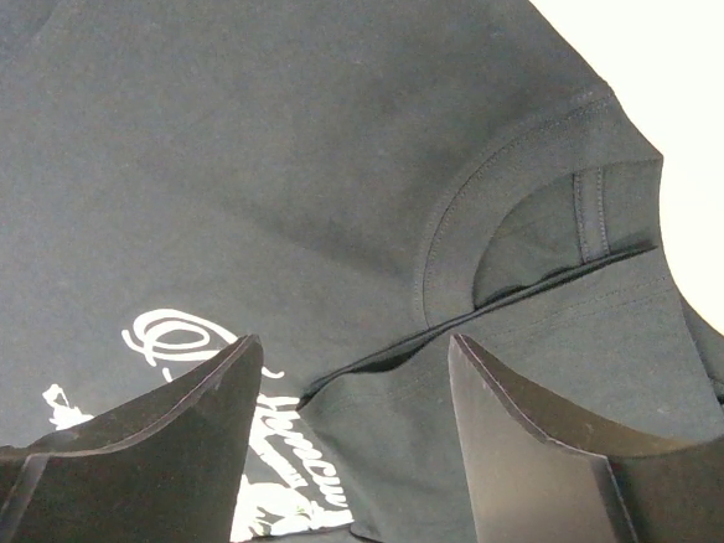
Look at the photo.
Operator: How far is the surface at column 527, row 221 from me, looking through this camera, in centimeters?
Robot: 20.7 cm
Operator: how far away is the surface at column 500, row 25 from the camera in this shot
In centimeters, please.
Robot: 17.8 cm
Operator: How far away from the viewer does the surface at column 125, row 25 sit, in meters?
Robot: 0.205 m
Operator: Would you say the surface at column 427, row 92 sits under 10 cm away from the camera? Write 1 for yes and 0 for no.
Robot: 0
